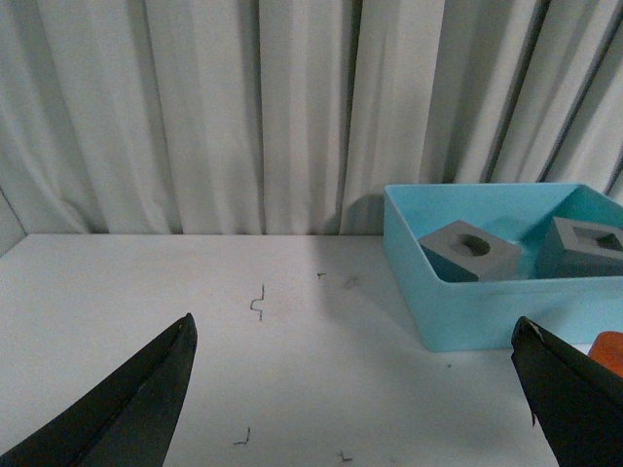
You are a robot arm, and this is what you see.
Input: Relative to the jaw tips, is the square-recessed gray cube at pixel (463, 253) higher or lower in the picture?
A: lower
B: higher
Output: B
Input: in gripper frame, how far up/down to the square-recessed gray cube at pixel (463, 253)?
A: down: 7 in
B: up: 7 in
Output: A
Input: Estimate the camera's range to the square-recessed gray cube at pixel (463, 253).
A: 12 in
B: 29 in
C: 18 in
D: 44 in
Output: C
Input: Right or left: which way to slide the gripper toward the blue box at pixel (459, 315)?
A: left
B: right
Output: B
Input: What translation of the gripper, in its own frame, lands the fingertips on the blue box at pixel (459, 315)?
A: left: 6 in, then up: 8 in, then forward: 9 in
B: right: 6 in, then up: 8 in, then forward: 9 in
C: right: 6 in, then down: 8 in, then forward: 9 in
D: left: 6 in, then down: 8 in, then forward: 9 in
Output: C
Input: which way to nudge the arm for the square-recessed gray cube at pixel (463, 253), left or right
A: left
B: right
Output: B
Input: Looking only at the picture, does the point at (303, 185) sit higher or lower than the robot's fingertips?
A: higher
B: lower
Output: A
